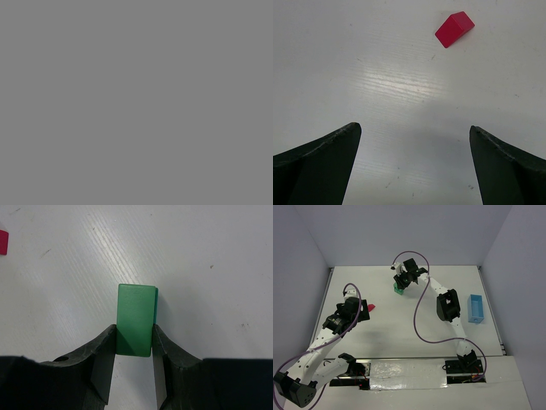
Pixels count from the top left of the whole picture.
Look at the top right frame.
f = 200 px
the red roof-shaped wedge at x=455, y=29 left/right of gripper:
Right.
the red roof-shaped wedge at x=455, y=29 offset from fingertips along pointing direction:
18.6 centimeters.
